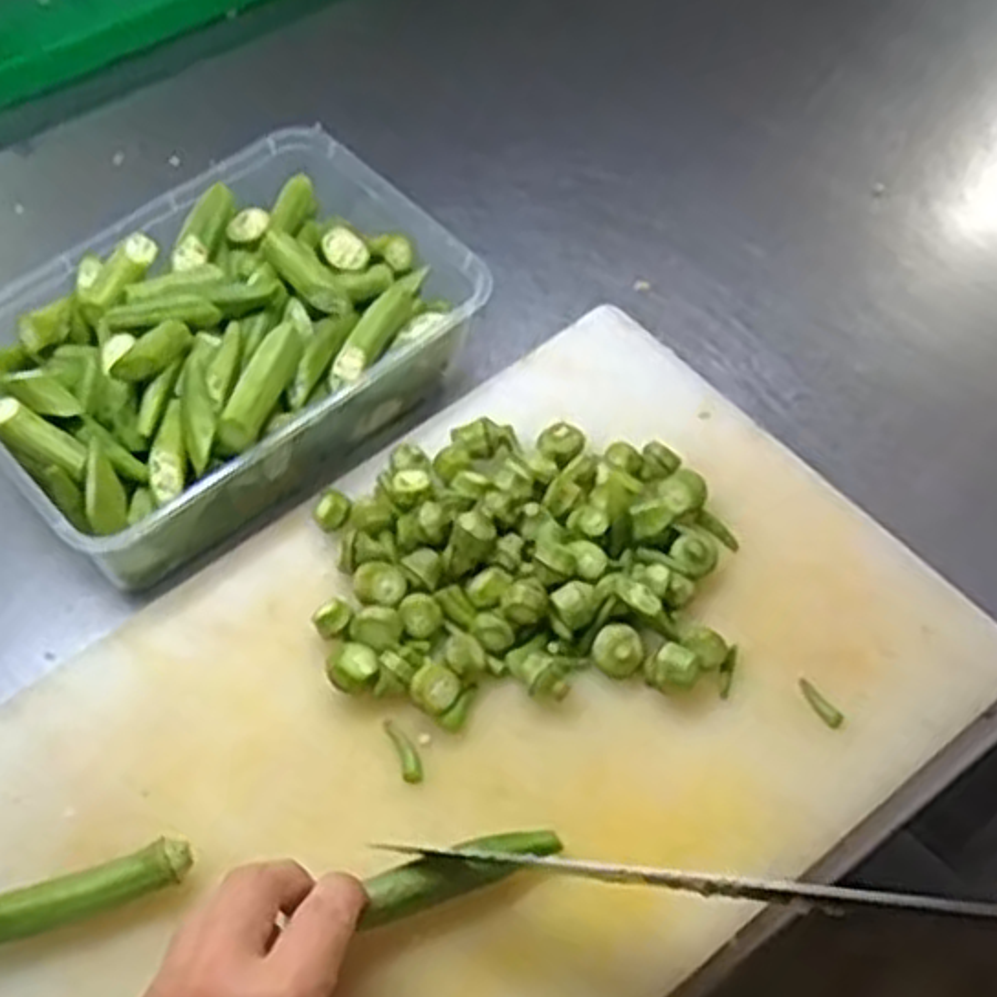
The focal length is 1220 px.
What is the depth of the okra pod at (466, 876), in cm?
45.0
